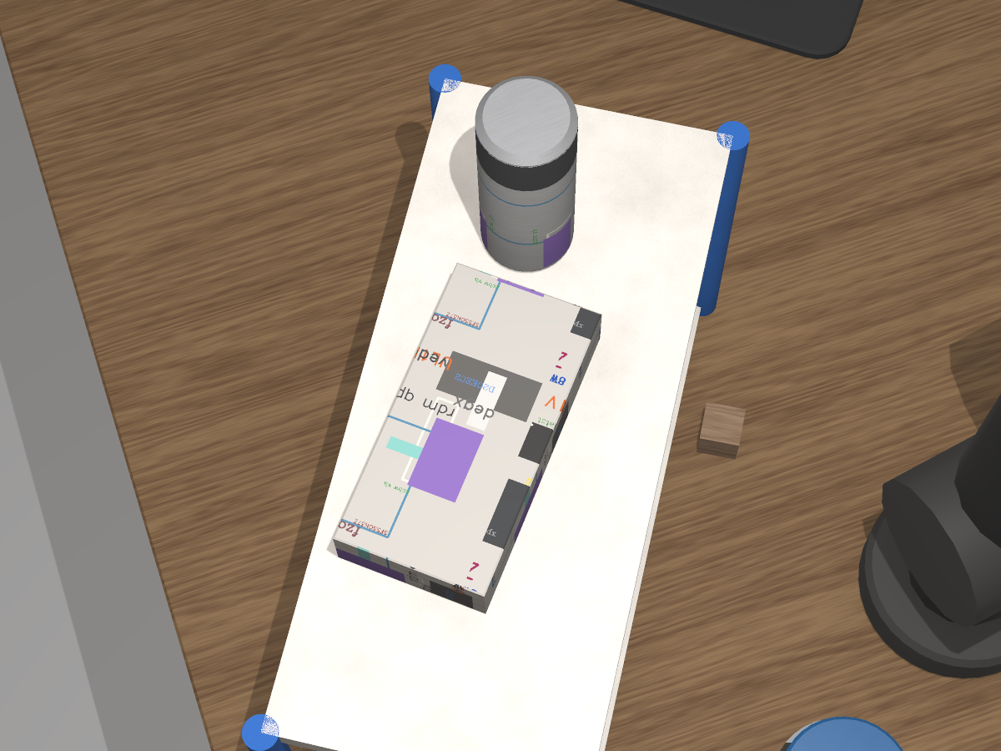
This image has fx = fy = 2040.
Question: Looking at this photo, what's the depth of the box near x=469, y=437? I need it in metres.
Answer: 1.08 m

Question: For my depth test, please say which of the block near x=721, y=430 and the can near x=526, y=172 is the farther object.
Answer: the block

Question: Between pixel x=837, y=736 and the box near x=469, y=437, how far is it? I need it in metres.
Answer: 0.28 m

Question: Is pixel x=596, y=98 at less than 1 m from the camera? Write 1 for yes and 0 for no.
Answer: 0

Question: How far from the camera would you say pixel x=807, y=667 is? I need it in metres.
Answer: 1.31 m

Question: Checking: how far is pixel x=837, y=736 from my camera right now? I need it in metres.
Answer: 1.17 m

